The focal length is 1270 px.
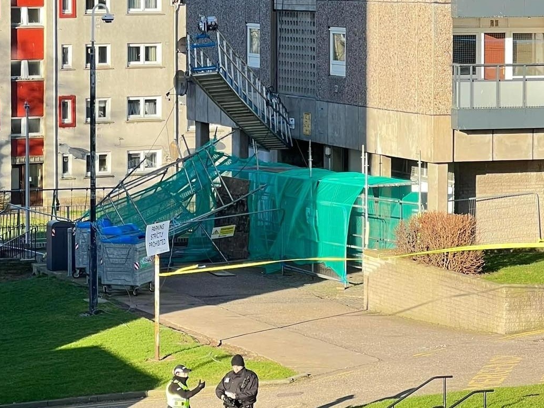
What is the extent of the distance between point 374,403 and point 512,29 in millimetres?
14854

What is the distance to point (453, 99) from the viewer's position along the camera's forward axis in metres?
28.5

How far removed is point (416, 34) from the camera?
2875 cm

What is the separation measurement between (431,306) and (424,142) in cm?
545

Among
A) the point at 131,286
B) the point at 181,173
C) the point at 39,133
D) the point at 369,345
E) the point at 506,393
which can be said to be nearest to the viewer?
the point at 506,393

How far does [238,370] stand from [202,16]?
82.6 feet

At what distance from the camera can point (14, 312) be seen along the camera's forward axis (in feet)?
86.1

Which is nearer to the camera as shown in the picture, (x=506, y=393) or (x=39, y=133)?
(x=506, y=393)

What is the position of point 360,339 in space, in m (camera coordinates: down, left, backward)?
(2.45, -1.60, -22.94)

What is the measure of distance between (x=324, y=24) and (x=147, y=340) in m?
13.0

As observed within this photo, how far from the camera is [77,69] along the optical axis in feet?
187

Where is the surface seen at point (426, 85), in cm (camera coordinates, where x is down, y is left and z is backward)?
(-266, -348, -2859)

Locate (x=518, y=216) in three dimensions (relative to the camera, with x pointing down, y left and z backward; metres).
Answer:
(0.30, -5.96, -30.65)

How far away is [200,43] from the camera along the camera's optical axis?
112ft

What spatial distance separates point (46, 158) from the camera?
56336mm

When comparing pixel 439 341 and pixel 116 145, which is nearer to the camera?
pixel 439 341

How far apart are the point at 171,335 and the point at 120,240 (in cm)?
501

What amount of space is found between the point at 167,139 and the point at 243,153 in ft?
72.1

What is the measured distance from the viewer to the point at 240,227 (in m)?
32.0

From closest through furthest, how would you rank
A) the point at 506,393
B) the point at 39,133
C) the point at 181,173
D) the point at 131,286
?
the point at 506,393 < the point at 131,286 < the point at 181,173 < the point at 39,133

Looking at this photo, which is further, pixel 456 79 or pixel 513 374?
pixel 456 79

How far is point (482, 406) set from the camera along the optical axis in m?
16.9

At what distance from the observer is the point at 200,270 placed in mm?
27619
